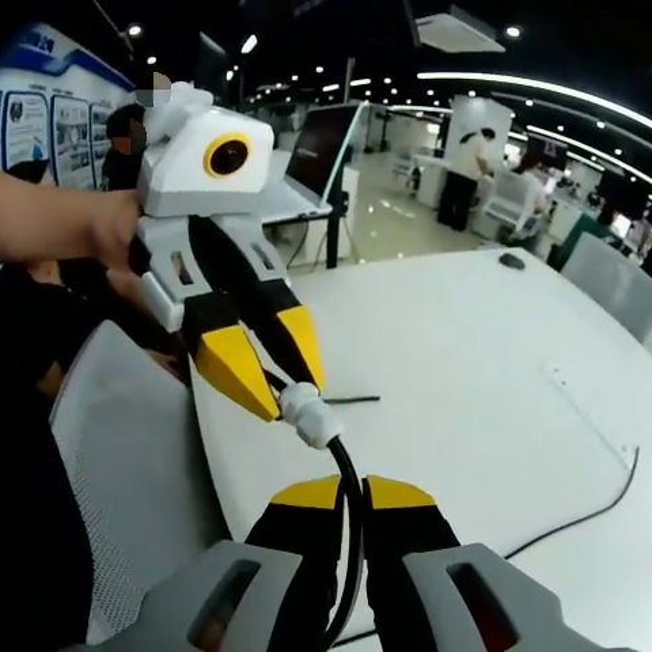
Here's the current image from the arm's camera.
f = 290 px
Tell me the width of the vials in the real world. Not in the image
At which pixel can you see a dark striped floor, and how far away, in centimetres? Can't see any dark striped floor
